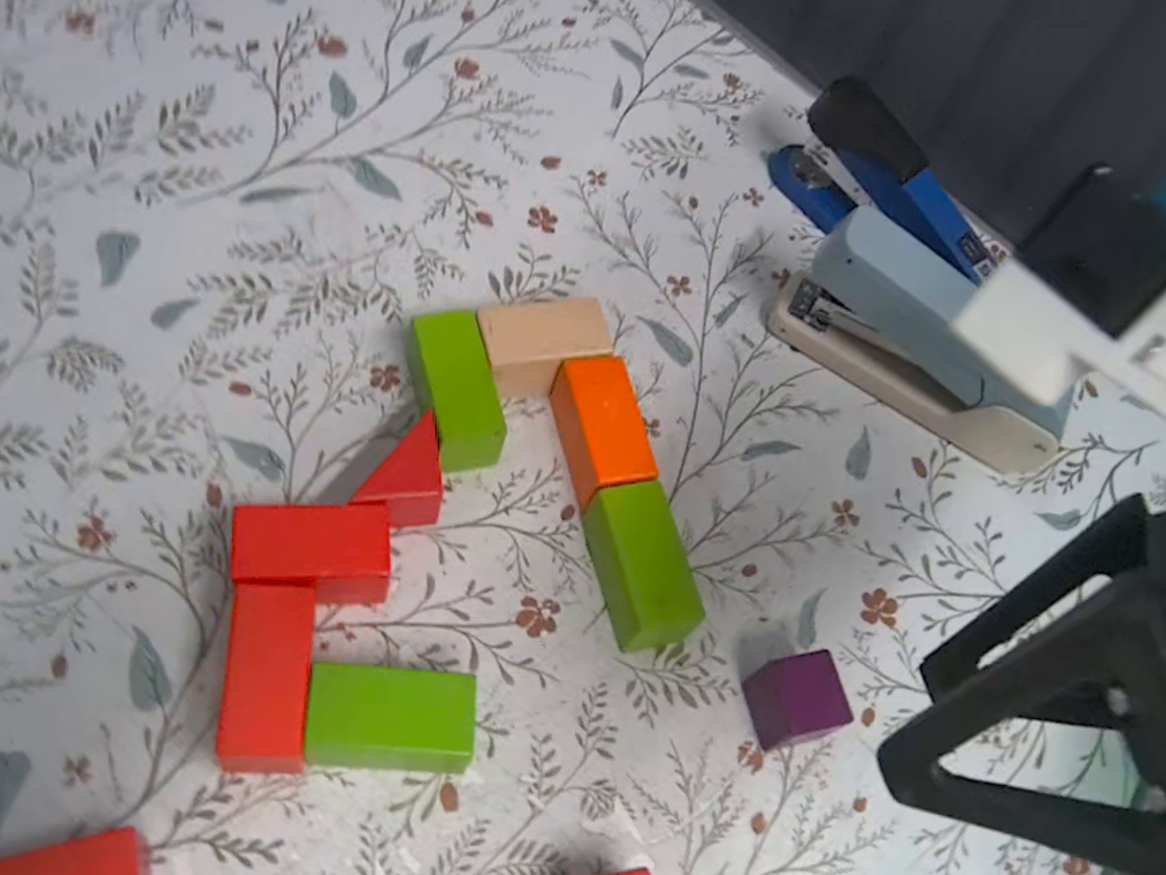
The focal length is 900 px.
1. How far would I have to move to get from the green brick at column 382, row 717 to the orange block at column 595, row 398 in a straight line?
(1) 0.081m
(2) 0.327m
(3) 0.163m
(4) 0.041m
(3)
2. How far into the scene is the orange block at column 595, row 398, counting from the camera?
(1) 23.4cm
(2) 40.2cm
(2)
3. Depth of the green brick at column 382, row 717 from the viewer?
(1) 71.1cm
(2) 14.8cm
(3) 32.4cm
(3)
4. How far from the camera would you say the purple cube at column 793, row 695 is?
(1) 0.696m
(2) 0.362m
(2)
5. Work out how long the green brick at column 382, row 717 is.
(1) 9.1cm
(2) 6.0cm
(2)
